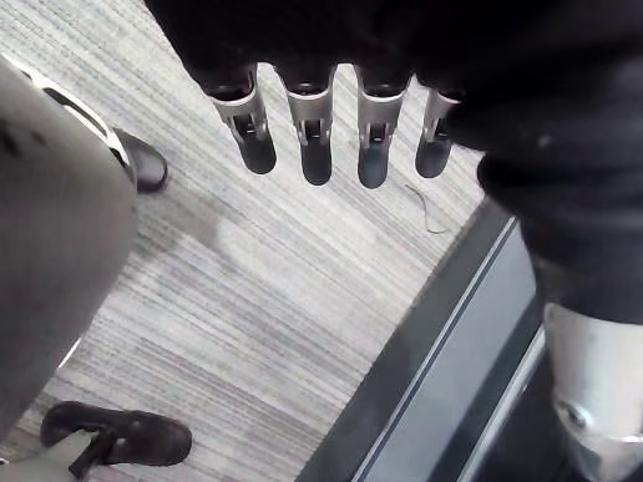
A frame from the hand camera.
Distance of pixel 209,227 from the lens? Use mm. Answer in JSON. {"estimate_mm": 578}
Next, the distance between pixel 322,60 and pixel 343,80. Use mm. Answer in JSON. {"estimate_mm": 586}
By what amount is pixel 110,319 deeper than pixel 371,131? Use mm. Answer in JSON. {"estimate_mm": 392}
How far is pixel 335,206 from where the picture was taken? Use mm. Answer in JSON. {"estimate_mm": 627}
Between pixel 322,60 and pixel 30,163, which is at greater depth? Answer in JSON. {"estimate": "pixel 30,163"}
